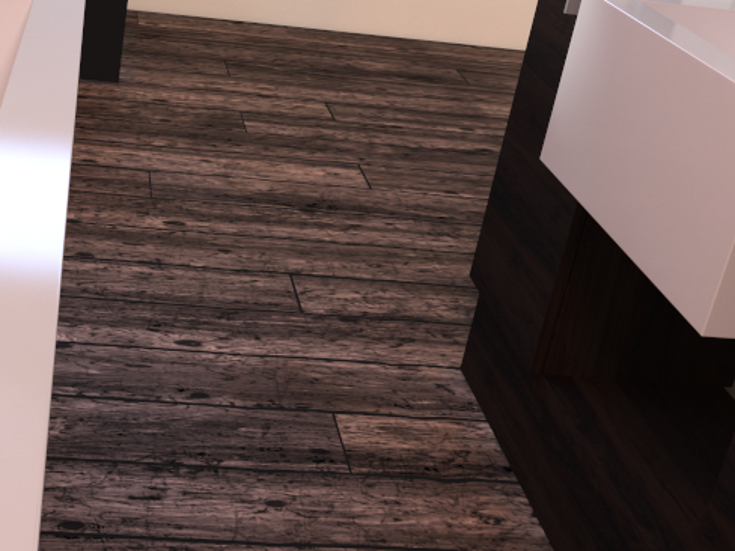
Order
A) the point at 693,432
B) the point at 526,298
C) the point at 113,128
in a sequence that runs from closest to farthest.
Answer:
the point at 693,432
the point at 526,298
the point at 113,128

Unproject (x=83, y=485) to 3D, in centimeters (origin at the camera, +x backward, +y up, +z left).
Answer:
(-210, -33, 45)

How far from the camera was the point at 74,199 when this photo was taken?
3.22 metres

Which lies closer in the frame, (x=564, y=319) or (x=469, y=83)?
(x=564, y=319)

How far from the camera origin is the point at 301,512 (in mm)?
2136

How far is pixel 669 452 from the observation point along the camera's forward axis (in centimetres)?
208

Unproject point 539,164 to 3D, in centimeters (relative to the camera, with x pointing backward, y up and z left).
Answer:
(-229, 19, -29)

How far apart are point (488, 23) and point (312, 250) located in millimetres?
2643

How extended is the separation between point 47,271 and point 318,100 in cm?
325

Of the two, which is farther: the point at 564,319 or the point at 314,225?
the point at 314,225

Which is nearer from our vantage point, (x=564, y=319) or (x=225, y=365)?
(x=564, y=319)

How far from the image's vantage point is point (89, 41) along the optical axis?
4156mm

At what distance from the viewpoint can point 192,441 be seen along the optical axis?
2.27 m

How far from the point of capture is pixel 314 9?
538 cm

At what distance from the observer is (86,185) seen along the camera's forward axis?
10.9 feet

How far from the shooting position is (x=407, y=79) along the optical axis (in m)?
4.86

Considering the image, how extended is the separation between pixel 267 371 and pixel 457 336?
48cm

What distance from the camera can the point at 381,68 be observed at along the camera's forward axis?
4.95 metres

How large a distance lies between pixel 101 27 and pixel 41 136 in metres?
2.68

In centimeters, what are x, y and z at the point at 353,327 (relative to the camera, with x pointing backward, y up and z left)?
(-280, -11, 3)

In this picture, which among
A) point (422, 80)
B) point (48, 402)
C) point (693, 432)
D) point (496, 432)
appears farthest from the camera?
point (422, 80)

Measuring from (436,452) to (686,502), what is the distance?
0.54 metres

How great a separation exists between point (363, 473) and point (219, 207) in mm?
1226
